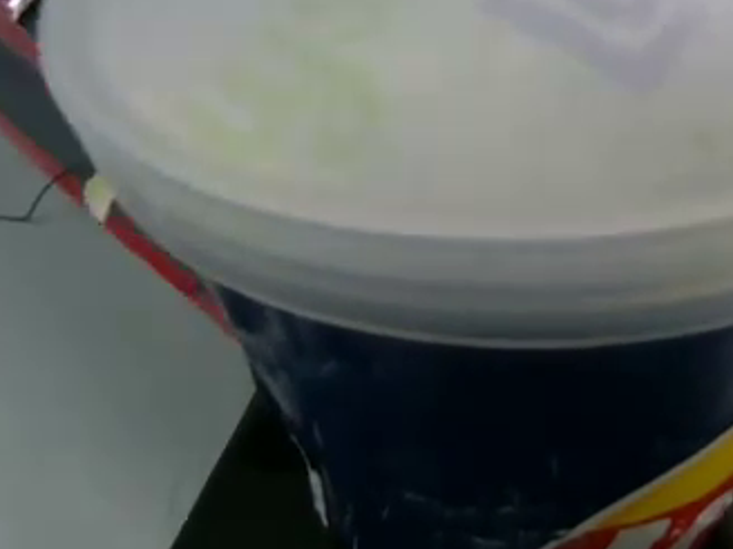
Prompt: So how far is the spot at (56, 150) from the spot at (43, 480)?
(a) 3.2 ft
(b) 2.1 ft
(c) 7.0 ft
(d) 4.7 ft
Response: b

Prompt: Which is the closer of the two, the spot at (43, 480) or the spot at (56, 150)?
(a) the spot at (43, 480)
(b) the spot at (56, 150)
Response: a

Prompt: Is the spot at (150, 284) at less than 3 ft from the camera?
(a) Yes
(b) No
Response: b

Prompt: Is the spot at (166, 313) out past 1.8 ft from the camera?
(a) Yes
(b) No
Response: a

